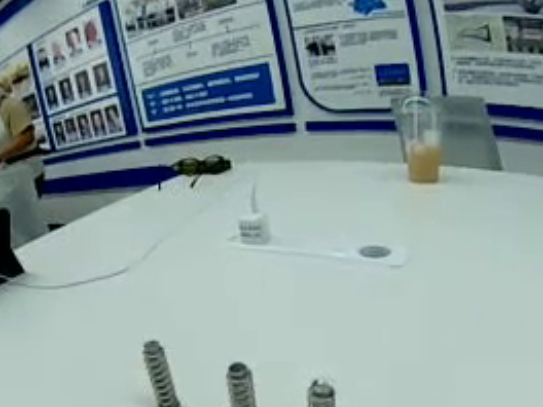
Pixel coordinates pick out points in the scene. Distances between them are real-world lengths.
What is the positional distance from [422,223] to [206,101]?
2.271 m

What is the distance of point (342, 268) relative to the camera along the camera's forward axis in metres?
0.496

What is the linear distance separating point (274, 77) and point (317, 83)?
261 millimetres

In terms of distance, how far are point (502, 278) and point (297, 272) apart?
0.796 feet

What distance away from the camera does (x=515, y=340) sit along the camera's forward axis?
0.322 meters

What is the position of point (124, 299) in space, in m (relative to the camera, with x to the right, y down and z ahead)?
(-0.174, 0.111, 0.483)

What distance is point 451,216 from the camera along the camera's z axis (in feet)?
2.133

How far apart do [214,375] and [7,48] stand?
14.440 ft

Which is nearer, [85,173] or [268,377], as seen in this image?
[268,377]

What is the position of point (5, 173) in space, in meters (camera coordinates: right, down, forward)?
(-0.925, -0.153, 1.333)

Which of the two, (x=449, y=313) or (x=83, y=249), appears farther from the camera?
(x=83, y=249)

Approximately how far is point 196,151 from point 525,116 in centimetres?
202.8

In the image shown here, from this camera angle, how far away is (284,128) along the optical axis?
251.6 centimetres

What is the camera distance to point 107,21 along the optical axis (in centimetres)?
285.0

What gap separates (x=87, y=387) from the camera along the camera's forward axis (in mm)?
316

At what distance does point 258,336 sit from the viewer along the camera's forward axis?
1.224 feet

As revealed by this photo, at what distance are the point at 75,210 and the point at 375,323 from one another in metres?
3.941

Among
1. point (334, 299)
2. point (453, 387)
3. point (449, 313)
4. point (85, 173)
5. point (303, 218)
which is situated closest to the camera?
point (453, 387)

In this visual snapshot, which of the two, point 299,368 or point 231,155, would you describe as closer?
point 299,368

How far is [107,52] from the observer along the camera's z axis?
9.654ft

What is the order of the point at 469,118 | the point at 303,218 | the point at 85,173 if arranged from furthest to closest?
the point at 85,173
the point at 469,118
the point at 303,218

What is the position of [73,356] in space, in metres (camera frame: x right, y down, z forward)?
(-0.192, 0.144, 0.368)

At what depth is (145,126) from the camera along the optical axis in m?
3.020
